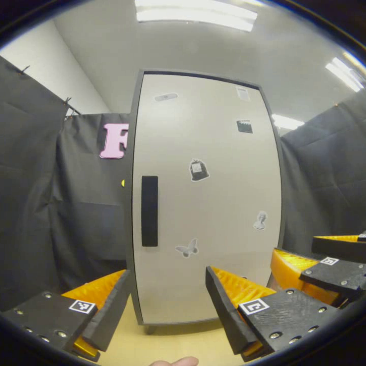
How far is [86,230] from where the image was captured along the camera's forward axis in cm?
100.8

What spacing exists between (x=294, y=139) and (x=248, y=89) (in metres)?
1.025

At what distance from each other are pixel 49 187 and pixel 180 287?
47.95 inches

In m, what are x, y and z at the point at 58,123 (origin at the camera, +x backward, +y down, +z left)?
(-1.027, -0.607, 1.069)

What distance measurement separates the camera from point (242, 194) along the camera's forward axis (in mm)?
411

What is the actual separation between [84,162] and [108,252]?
0.819 metres

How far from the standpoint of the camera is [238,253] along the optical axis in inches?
15.37

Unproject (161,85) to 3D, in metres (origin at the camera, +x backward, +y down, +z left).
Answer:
(-0.427, -0.348, 0.058)

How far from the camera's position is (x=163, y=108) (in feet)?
1.356

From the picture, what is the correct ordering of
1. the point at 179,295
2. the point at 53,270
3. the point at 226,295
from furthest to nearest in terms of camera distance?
the point at 53,270 > the point at 179,295 > the point at 226,295

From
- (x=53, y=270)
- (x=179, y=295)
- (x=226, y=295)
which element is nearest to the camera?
(x=226, y=295)

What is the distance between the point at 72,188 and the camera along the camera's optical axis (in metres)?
1.040

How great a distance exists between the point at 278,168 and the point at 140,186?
0.404 m

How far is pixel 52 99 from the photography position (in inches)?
34.36

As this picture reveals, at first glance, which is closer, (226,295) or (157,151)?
(226,295)

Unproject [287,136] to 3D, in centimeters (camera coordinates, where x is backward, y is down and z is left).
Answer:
(-119.1, -46.6, -95.0)

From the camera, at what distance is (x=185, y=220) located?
381 millimetres

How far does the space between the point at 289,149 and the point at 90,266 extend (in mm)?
1947

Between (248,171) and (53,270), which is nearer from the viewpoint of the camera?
(248,171)

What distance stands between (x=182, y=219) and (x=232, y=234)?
14.2 centimetres

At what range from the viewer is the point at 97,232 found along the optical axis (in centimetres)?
102.5

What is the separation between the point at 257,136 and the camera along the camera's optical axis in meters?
0.444

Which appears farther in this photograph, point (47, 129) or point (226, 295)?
point (47, 129)
